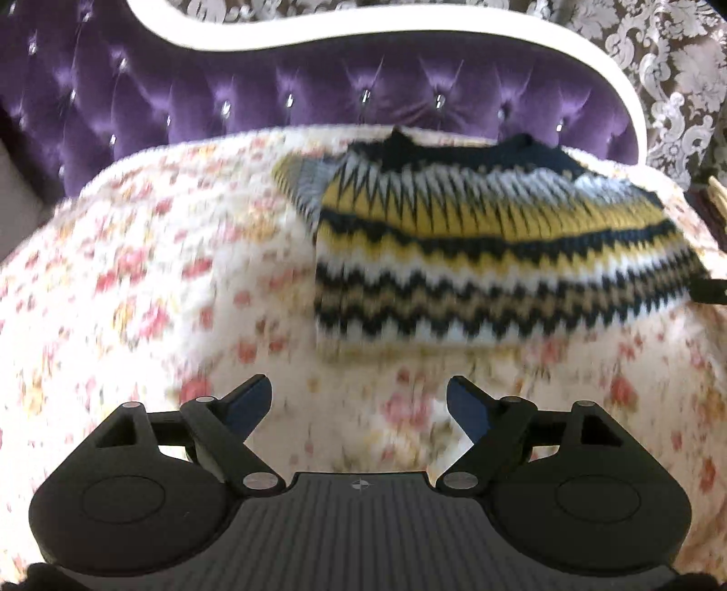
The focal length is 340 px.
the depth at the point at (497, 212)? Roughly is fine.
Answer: The camera is 23 centimetres from the point at (497, 212).
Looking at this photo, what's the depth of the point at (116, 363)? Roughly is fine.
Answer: That's 16 centimetres.
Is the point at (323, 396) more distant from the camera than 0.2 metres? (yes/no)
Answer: No.
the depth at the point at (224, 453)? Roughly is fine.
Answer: Maybe 7 centimetres.
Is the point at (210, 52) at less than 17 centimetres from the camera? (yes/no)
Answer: No.
